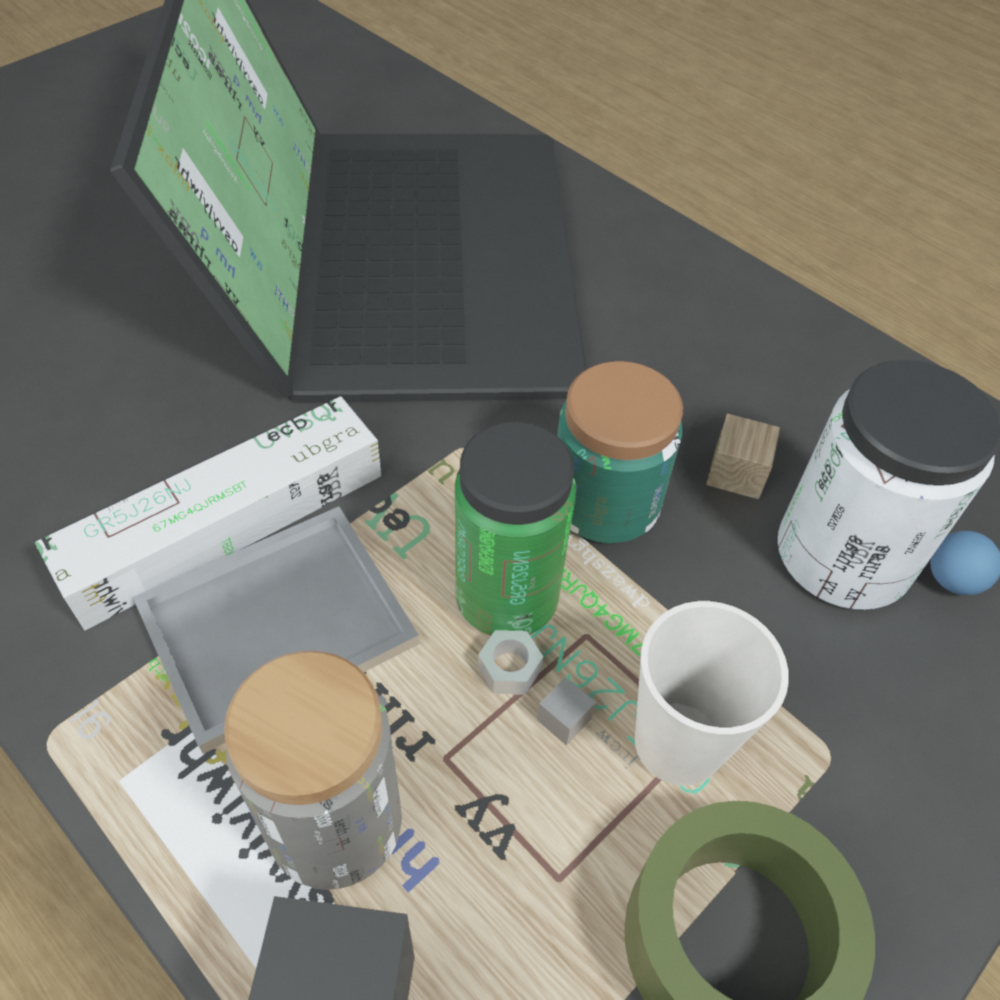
Input: From this vantage point, how far off is the jar at pixel x=620, y=448? Use a full sentence.
Output: The camera is separated from the jar at pixel x=620, y=448 by 54.5 cm.
Input: How much distance separates the camera from the box at pixel x=210, y=510? Use a full sentence.
Output: The box at pixel x=210, y=510 sits 58.0 cm from the camera.
Input: What's the straight distance from the ball at pixel x=966, y=563 over to the box at pixel x=210, y=510? Use a full sentence.
Output: The direct distance between the ball at pixel x=966, y=563 and the box at pixel x=210, y=510 works out to 45.5 cm.
Input: i need the depth for the spot at pixel x=97, y=964
Use a full sentence.
Output: The estimated depth of the spot at pixel x=97, y=964 from the camera is 123.6 cm.
Input: The spot at pixel x=382, y=771 or the block at pixel x=743, y=456: which one is farther away from the camera? Use a full sentence.
Output: Depth comparison of the spot at pixel x=382, y=771 and the block at pixel x=743, y=456: the farther is the block at pixel x=743, y=456.
Input: I'd like to know the distance between the jar at pixel x=620, y=448 and the block at pixel x=743, y=456. Use a full sentence.
Output: The distance separating the jar at pixel x=620, y=448 and the block at pixel x=743, y=456 is roughly 11.9 cm.
Input: What's the distance from my viewpoint to the ball at pixel x=966, y=563? Use a full sentence.
Output: From the viewpoint of this photo, the ball at pixel x=966, y=563 is 58.0 cm away.
Input: What depth does the camera see the spot at pixel x=437, y=164 at? Use a full sentence.
Output: The estimated depth of the spot at pixel x=437, y=164 from the camera is 84.2 cm.
